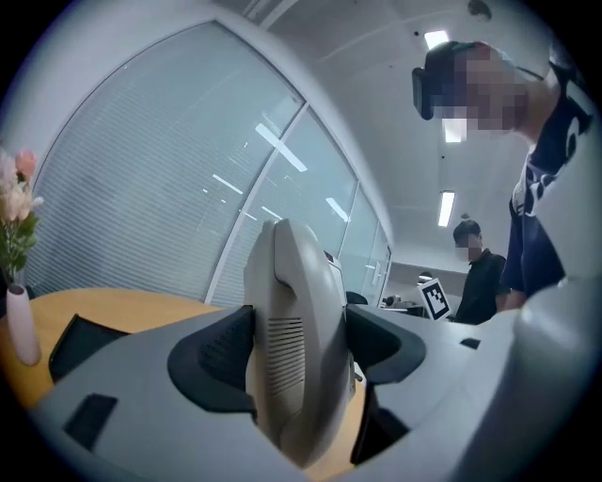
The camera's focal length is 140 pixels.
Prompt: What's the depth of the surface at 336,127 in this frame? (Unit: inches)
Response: ~51.0 in

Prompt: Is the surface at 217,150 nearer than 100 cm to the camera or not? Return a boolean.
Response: True

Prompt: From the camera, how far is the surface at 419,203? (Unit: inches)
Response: ~113.1 in

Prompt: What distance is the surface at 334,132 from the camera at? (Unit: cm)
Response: ~126.7 cm

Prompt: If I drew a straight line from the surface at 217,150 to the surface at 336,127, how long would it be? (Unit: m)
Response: ~1.314 m

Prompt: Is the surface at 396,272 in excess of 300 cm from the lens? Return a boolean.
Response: True

